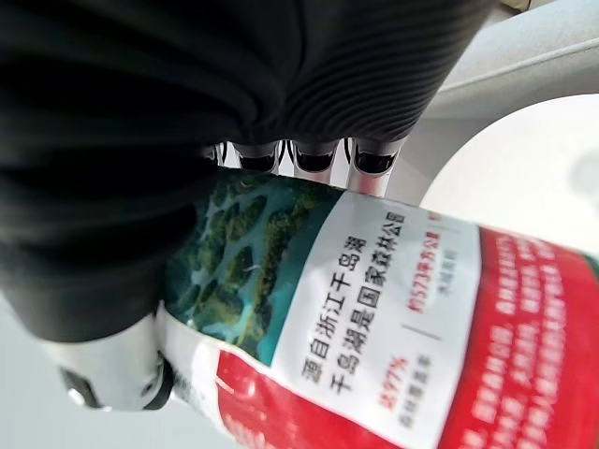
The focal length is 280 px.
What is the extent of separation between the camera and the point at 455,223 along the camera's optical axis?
7.4 cm

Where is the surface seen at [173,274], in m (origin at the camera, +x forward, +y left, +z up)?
(0.076, 0.031, -0.010)

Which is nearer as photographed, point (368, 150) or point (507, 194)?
point (368, 150)

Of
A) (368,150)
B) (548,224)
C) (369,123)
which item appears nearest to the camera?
(369,123)

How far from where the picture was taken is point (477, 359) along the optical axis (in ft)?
0.183

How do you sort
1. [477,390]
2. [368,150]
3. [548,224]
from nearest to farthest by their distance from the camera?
[477,390] → [368,150] → [548,224]

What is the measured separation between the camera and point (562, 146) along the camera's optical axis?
253mm

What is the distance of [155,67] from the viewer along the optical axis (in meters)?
0.040

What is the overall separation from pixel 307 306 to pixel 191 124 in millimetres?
44

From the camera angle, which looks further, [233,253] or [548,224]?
[548,224]

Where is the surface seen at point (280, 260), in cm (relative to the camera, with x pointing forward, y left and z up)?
(7.1, 0.3, -0.6)

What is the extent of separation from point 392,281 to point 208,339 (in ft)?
0.149

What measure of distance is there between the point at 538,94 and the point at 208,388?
460mm

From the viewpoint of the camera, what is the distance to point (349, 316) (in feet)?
0.206

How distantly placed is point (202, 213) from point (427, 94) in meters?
0.065

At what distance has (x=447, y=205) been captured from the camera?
0.438 m

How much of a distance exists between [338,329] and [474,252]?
0.037 metres

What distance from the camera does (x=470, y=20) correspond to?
0.165 ft

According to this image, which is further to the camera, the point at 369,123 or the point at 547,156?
the point at 547,156

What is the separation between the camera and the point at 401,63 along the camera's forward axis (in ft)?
0.182

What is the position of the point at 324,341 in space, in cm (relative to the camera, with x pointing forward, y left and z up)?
(6.2, -0.7, -2.3)

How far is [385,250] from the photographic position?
0.227ft

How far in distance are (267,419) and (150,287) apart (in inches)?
1.56
